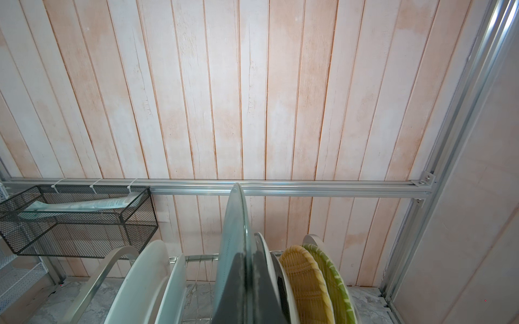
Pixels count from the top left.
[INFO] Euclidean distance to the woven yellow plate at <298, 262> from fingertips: 192mm
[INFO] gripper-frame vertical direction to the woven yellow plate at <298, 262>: down
